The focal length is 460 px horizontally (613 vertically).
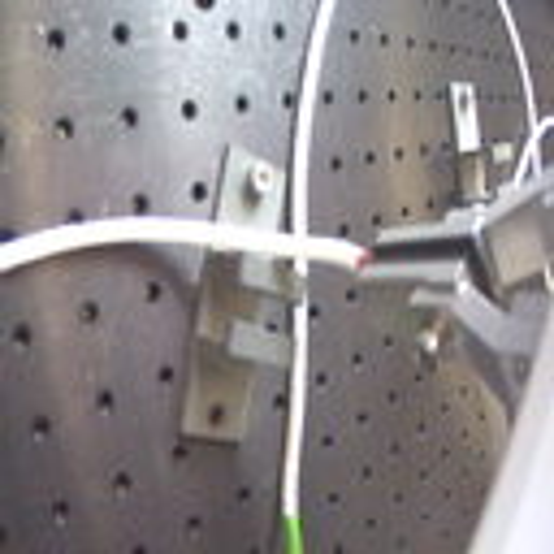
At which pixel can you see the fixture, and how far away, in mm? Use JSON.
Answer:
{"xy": [235, 326], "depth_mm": 145}

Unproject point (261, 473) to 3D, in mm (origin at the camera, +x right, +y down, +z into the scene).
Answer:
(-8, 61, 183)

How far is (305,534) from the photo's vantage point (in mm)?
199

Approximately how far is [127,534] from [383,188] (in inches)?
6.55

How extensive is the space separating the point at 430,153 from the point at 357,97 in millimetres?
62

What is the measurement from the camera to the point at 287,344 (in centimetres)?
15.7

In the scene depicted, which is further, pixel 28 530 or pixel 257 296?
pixel 257 296

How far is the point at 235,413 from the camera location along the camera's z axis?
0.171m

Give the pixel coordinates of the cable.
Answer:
(132, 231)

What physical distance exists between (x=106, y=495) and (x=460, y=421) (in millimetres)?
222

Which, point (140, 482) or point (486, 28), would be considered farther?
point (486, 28)

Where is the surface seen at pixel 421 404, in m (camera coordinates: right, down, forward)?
(0.080, 0.053, 0.248)

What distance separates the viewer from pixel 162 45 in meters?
0.153

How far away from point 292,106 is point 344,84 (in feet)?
0.107

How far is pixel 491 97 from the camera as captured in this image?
299 mm

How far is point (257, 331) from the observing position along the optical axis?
150 millimetres

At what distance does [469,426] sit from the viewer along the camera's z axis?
0.928 feet

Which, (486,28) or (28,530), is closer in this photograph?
(28,530)

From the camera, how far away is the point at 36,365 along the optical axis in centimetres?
13.0
